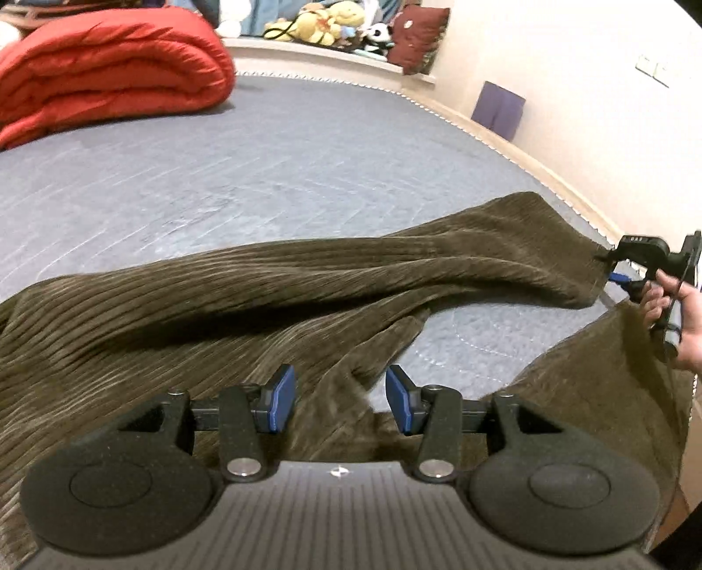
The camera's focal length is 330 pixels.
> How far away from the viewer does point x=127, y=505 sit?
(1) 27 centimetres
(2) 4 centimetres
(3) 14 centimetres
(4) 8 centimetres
2
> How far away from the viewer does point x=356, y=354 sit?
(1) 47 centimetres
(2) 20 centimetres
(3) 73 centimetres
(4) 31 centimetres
2
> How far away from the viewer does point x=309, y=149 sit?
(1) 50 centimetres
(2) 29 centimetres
1
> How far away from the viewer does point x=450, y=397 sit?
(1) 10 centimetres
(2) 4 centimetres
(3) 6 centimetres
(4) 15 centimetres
1
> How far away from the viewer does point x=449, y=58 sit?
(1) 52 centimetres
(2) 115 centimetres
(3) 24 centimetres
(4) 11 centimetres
2
